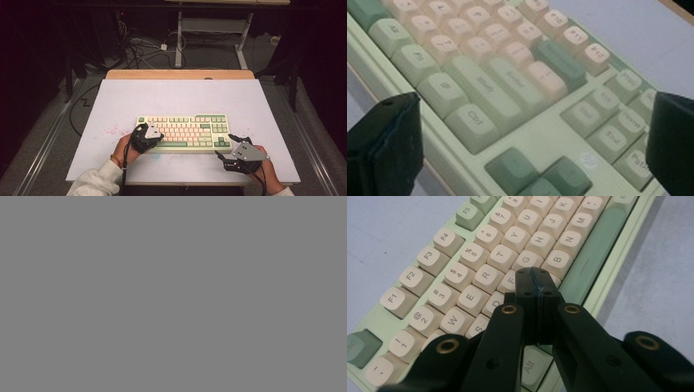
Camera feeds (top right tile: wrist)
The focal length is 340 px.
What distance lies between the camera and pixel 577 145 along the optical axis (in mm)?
179

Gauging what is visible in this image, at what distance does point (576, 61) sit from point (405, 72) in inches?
4.03

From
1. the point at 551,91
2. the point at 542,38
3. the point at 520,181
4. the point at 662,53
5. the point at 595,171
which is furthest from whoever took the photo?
the point at 662,53

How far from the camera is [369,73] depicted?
0.173m

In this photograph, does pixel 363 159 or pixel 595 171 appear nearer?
pixel 363 159

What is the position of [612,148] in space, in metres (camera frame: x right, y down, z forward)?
(0.048, 0.026, 0.178)

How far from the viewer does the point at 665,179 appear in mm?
94

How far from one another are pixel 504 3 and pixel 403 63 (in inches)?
3.61

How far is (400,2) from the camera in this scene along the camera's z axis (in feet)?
0.652

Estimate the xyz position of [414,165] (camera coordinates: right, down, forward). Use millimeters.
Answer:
(-30, 19, 93)

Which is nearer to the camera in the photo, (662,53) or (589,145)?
(589,145)

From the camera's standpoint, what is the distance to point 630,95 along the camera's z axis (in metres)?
0.210

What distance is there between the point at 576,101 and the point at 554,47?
0.128 ft

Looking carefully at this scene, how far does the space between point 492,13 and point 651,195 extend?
0.146 metres

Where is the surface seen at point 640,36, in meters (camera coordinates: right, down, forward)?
(0.123, -0.063, 0.354)

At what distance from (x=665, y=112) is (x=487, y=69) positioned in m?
0.113

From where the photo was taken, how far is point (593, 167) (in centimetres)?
17.2

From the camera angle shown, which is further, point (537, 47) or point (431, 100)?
point (537, 47)

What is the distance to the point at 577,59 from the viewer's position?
22.3cm

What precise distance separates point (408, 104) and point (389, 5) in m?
0.129

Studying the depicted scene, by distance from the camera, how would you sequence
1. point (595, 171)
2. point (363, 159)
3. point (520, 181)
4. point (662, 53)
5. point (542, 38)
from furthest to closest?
point (662, 53), point (542, 38), point (595, 171), point (520, 181), point (363, 159)

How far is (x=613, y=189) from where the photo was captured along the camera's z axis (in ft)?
0.551

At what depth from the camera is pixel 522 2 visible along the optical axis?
0.789ft
